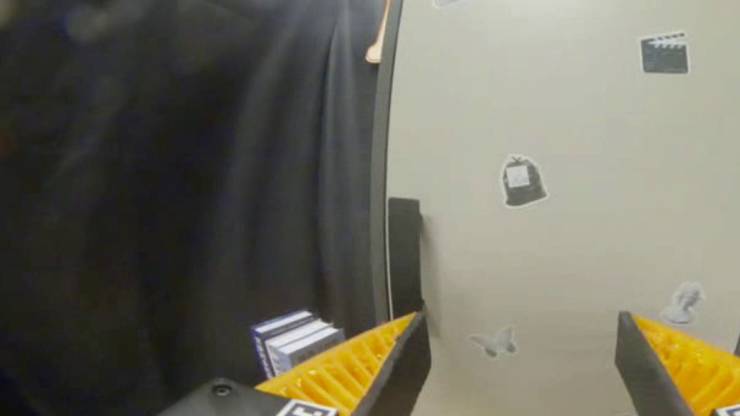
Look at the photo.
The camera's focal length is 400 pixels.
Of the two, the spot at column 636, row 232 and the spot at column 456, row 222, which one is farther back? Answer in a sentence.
The farther one is the spot at column 456, row 222.
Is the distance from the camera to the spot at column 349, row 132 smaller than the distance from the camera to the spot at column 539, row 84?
nope
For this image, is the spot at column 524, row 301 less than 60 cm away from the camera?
yep
